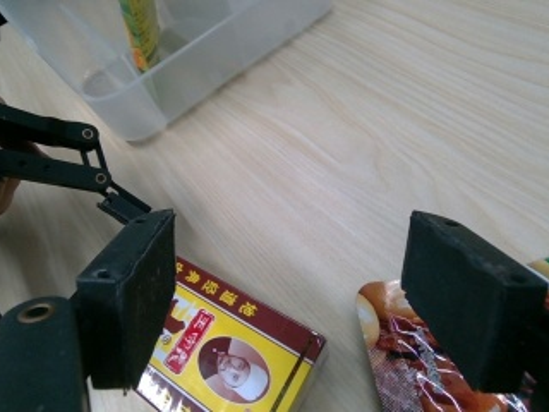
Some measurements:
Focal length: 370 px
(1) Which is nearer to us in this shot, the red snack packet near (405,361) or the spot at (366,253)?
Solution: Comparing how far the red snack packet near (405,361) and the spot at (366,253) are from the camera, the nearer is the red snack packet near (405,361).
